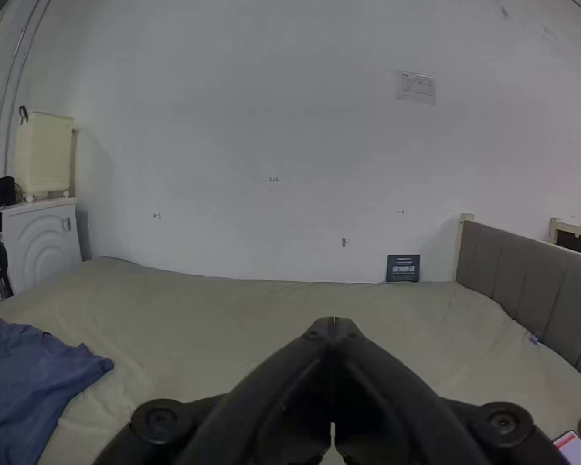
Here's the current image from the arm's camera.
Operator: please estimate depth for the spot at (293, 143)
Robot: I'd say 1082 mm.
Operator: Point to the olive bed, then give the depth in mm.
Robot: (236, 311), 856 mm
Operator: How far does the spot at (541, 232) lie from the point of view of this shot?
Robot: The camera is 1003 mm from the spot at (541, 232).
